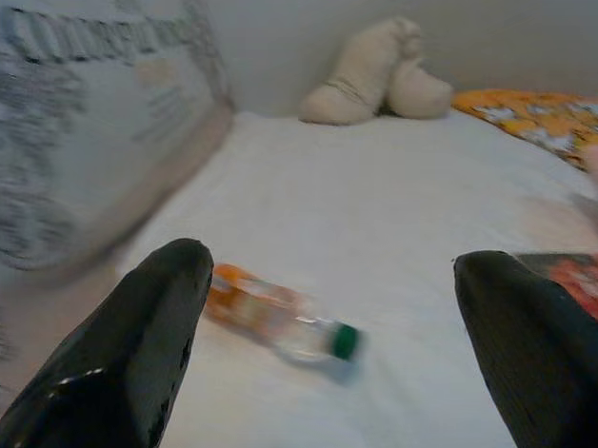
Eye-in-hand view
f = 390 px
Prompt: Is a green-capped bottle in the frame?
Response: yes

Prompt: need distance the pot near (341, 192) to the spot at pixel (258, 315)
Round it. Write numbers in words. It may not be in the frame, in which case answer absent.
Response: absent

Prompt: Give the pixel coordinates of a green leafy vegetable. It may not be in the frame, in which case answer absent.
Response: absent

